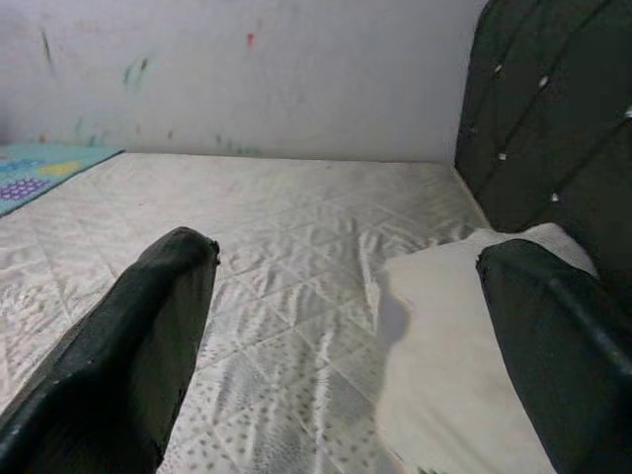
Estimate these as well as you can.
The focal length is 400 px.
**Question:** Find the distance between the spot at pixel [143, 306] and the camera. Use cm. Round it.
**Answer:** 6 centimetres

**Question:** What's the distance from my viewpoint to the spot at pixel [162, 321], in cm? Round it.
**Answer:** 7 centimetres

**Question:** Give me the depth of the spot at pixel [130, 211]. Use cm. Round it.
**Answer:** 106 centimetres

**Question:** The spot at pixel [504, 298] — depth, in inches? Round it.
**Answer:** 4 inches

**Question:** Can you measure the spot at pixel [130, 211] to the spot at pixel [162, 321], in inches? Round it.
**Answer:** 43 inches

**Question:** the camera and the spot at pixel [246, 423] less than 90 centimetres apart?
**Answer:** yes

